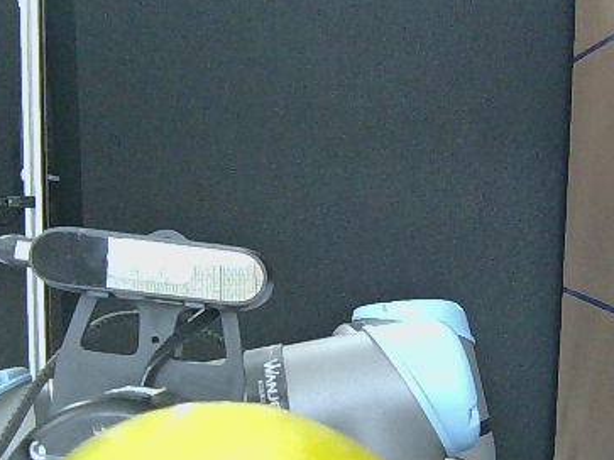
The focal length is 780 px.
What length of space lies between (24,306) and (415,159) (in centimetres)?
74.2

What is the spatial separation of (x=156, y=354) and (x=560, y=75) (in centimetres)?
121.2

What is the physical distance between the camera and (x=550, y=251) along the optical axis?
138.5 centimetres

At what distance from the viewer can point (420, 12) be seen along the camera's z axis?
1.382 meters

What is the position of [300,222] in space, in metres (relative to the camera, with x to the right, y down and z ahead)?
(-0.011, -0.013, 1.431)

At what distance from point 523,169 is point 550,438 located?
0.501m

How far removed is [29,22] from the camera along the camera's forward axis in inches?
53.13

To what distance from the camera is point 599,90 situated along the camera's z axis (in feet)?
3.949

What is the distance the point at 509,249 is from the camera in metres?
1.394

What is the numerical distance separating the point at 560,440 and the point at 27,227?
995 mm

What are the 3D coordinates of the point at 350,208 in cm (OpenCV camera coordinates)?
(8.0, -3.8, 142.0)

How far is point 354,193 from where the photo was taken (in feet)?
4.650

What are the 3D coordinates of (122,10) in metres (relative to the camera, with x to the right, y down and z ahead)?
(-0.318, -0.379, 1.422)

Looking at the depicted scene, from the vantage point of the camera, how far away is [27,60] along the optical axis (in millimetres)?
1352

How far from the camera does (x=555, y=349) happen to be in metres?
1.394

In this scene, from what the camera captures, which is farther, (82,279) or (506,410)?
(506,410)

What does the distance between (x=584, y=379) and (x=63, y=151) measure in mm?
983

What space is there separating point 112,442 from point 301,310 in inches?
51.50

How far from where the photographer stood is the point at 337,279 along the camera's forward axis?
1433mm

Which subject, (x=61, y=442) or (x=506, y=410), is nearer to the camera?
(x=61, y=442)

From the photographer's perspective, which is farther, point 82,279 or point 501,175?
point 501,175
